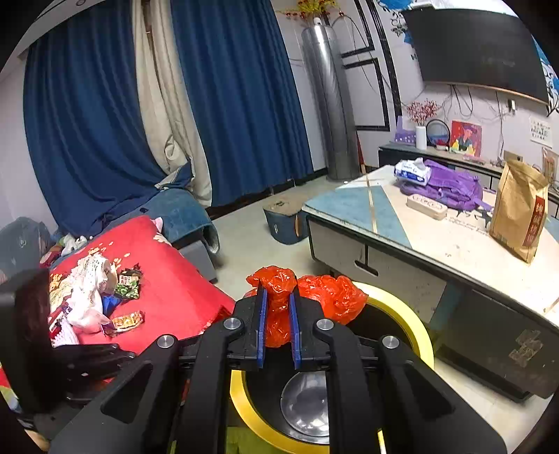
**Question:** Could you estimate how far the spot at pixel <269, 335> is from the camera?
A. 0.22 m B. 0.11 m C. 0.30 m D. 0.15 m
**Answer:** B.

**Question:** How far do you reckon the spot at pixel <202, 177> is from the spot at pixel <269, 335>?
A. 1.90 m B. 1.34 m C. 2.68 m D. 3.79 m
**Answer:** A.

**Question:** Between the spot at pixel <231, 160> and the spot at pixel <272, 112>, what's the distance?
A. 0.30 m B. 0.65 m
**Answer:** B.

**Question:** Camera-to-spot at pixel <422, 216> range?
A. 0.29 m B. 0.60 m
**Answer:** B.

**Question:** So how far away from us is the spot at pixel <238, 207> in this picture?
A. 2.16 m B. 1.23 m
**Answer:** A.

